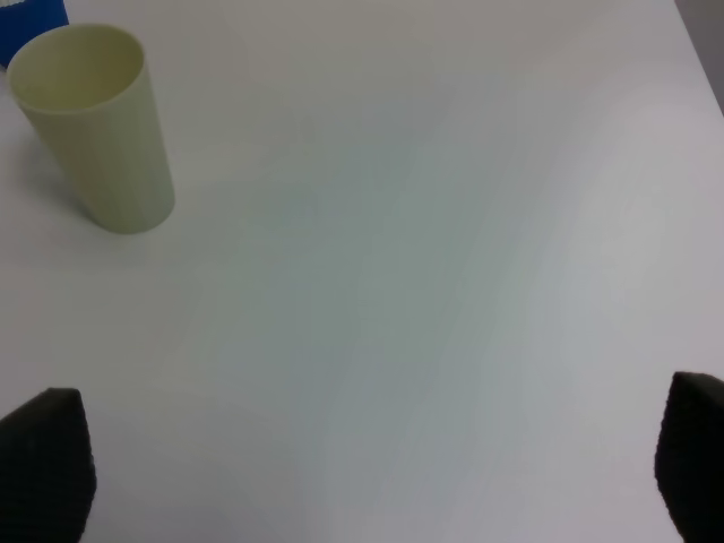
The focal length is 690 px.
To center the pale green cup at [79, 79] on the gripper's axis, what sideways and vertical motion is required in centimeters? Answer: Just 15.7 centimetres left and 2.1 centimetres up.
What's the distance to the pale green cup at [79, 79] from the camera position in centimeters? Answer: Close to 40.2 centimetres.
